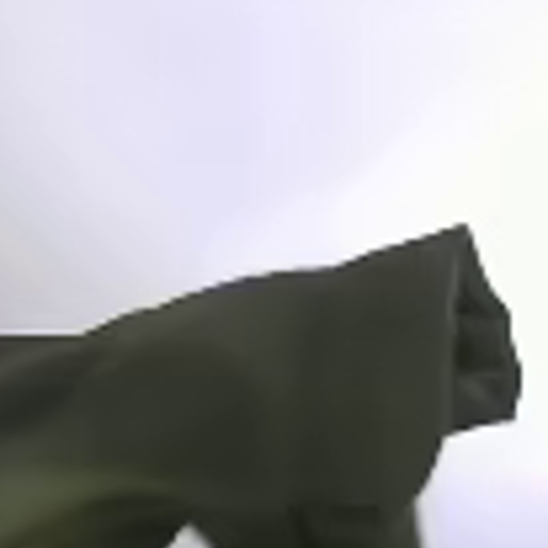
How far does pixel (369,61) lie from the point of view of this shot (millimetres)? Roughly 305 millimetres from the viewpoint.
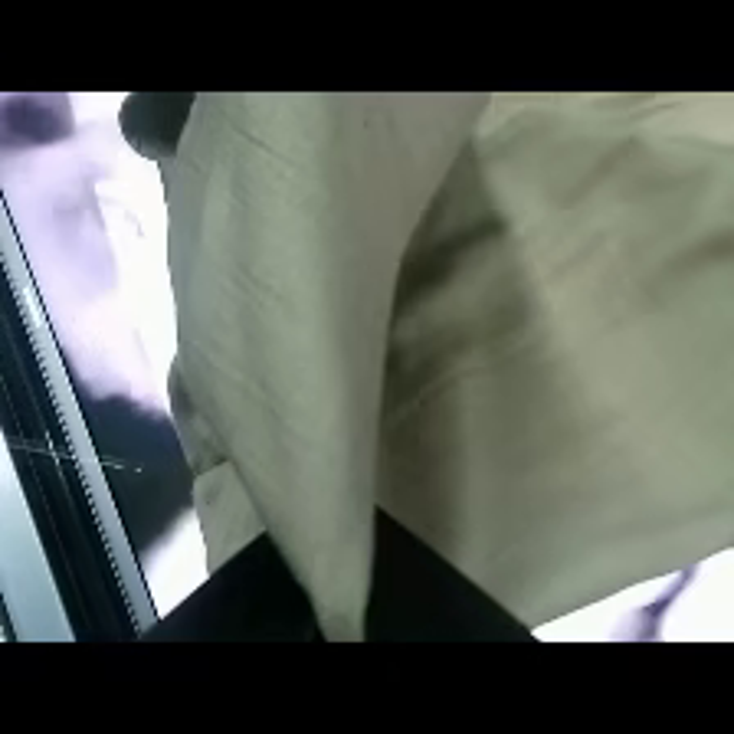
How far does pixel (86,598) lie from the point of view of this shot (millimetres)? Roughly 411 millimetres from the viewpoint.
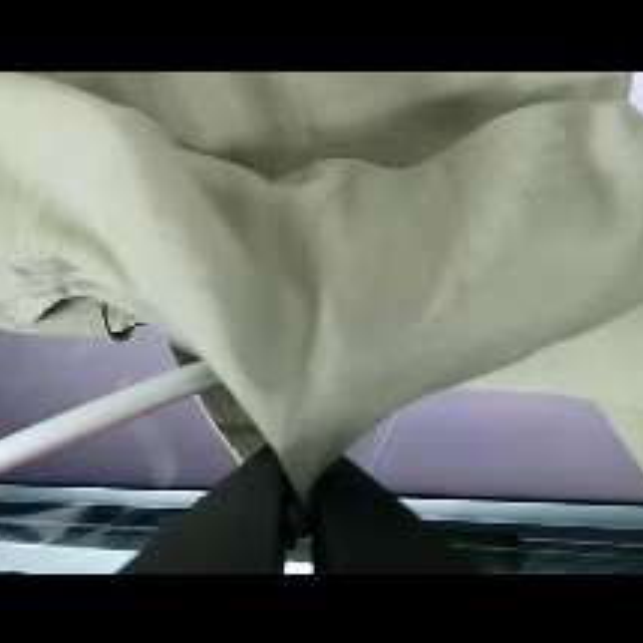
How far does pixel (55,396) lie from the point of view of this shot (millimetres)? Roughly 407 millimetres from the viewpoint.
